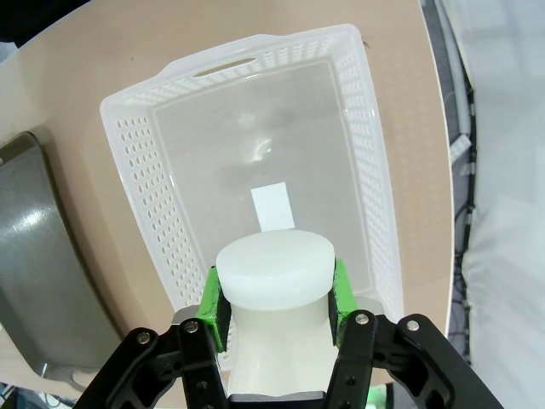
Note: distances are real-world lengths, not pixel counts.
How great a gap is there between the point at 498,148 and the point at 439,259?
0.92 meters

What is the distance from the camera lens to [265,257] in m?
0.14

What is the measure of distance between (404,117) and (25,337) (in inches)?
27.02

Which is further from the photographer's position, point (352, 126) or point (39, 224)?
point (39, 224)

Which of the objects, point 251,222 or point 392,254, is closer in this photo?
point 392,254

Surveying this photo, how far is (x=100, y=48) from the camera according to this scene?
26.8cm

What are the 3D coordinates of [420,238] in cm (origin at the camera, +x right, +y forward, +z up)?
(17.1, 33.2, -3.0)

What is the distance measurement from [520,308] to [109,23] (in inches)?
61.14

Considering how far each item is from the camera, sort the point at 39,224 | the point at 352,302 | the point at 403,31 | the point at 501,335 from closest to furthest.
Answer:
1. the point at 352,302
2. the point at 403,31
3. the point at 39,224
4. the point at 501,335

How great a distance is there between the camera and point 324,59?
0.891ft

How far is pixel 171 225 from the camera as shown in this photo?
0.30 meters

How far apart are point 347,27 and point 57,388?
0.77 meters

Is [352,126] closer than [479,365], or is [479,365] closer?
[352,126]

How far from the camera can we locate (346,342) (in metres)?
0.09

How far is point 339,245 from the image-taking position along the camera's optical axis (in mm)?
335

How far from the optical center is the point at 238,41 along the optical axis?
0.666ft

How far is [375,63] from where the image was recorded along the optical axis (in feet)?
0.90

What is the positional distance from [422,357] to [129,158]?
0.26 metres

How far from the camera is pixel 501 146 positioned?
0.91 m

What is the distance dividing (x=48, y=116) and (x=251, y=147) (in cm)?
25.8

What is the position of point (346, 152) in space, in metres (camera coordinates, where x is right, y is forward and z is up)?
(0.073, 0.302, 0.061)

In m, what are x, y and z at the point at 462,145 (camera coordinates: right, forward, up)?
(0.743, 1.035, 0.263)

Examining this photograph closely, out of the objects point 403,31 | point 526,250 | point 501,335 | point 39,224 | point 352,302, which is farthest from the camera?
point 501,335
